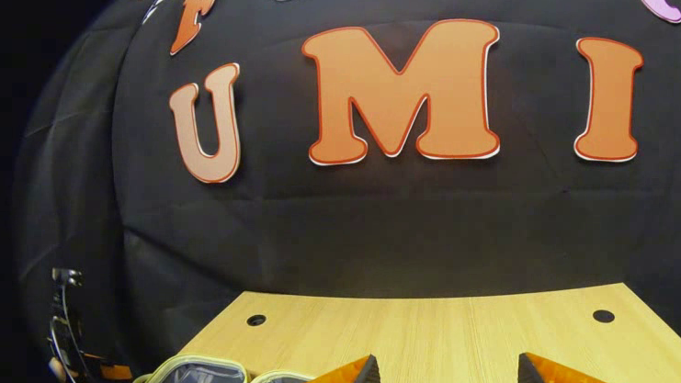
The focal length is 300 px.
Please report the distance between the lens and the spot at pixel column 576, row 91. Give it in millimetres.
396
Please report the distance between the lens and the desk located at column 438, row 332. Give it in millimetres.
515
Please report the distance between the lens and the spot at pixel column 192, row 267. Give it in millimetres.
871
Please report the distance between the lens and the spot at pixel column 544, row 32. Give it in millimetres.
382
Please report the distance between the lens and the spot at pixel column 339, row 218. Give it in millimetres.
644
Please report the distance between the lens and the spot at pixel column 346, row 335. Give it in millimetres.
574
